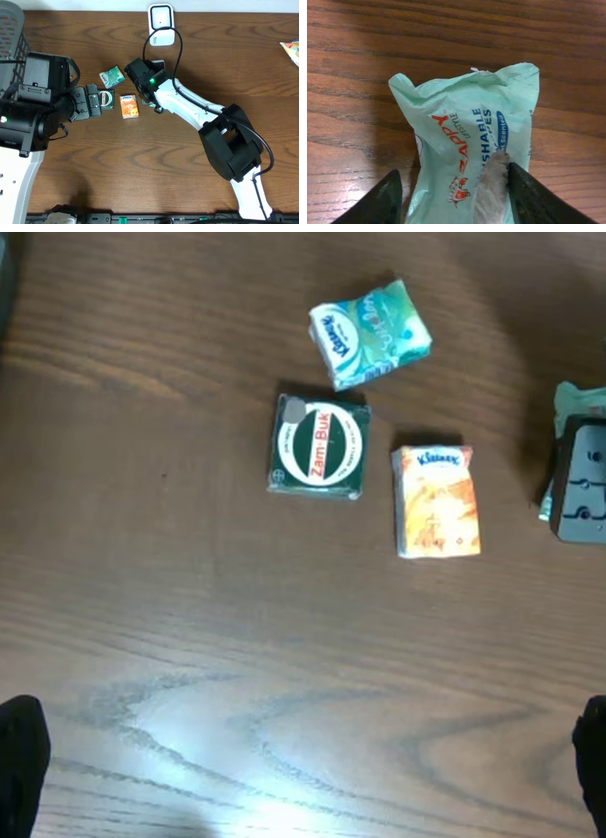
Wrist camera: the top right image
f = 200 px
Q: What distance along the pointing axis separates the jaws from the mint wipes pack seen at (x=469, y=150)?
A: 0.7 centimetres
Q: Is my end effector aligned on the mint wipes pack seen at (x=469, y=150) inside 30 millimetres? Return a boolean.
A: true
